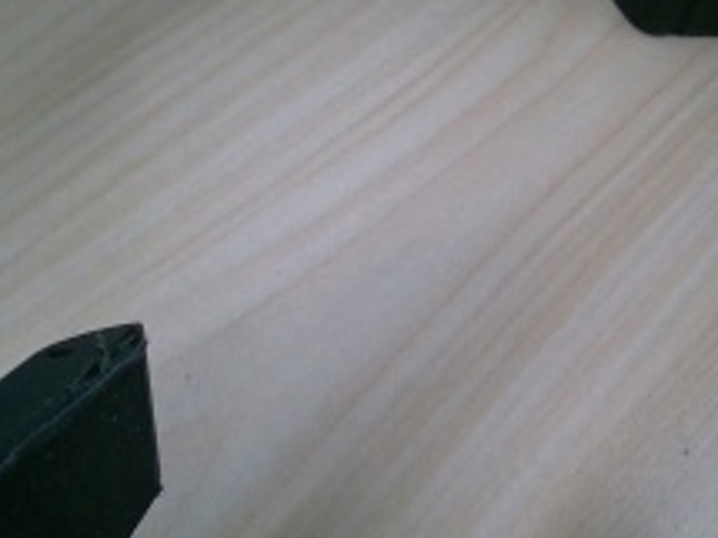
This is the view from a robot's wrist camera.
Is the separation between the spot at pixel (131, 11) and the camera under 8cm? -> no
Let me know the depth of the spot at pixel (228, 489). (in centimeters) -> The camera is 12.6cm from the spot at pixel (228, 489).
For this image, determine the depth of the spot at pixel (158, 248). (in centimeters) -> It's 15.0cm away.
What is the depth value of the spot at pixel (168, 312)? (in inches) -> 5.6in or so.
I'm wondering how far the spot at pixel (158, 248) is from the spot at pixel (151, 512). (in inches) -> Close to 2.1in.
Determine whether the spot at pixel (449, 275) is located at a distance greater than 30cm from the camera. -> no
